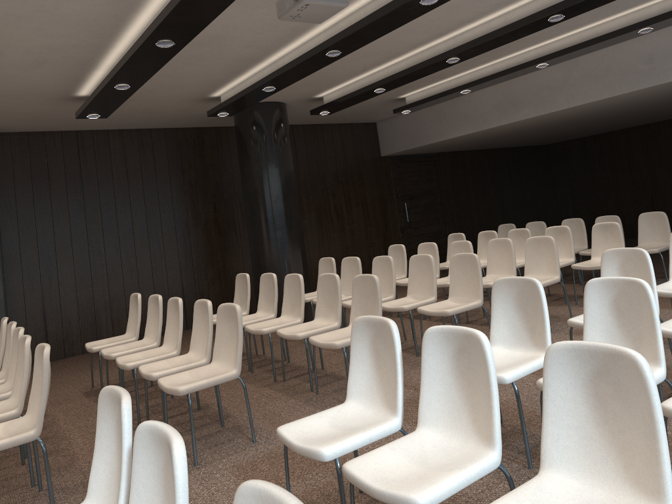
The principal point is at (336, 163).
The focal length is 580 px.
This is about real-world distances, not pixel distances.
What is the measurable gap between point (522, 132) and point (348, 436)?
29.8 feet

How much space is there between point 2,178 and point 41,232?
0.88 metres

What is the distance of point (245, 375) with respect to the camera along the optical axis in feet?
18.4

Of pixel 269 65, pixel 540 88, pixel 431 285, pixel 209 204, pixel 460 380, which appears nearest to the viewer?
pixel 460 380

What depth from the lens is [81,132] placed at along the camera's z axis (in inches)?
330

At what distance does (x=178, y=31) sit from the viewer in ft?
14.0

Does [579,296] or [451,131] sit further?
[451,131]

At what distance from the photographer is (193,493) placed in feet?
10.5

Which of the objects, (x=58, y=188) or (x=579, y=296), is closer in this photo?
(x=579, y=296)

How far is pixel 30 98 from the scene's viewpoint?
20.9 feet

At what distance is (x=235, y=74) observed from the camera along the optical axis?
21.4 feet

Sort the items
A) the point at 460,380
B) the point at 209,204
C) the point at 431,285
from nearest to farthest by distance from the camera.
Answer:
the point at 460,380, the point at 431,285, the point at 209,204

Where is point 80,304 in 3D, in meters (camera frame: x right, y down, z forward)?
(-3.57, 1.98, 8.04)

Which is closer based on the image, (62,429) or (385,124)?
(62,429)

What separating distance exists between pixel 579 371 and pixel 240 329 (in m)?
2.56

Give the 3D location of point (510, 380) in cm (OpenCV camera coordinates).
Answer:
(92, 114, 301)

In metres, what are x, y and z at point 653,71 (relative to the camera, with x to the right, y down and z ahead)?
(3.92, -1.13, 7.08)

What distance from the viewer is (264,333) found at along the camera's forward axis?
209 inches

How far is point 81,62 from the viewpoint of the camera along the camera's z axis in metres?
5.38

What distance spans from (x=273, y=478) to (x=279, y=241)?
15.8ft

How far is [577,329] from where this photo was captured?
560 cm

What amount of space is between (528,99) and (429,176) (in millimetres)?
3906

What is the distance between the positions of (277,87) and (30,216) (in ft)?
13.5
